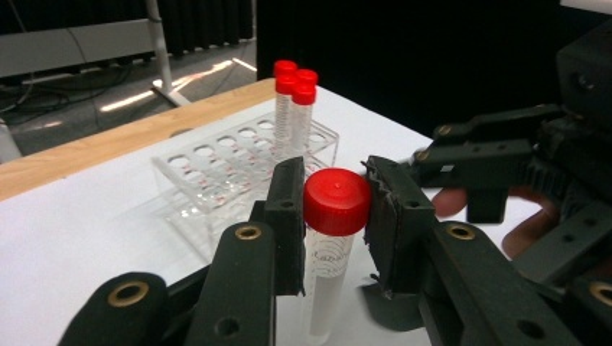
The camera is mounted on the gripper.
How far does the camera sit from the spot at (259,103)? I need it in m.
0.541 m
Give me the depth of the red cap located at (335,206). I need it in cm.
8.7 cm
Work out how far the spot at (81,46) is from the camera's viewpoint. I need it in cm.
138.2 cm
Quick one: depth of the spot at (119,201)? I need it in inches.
12.4 in
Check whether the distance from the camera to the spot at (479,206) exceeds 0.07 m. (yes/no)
Yes
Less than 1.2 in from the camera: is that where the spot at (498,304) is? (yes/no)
No
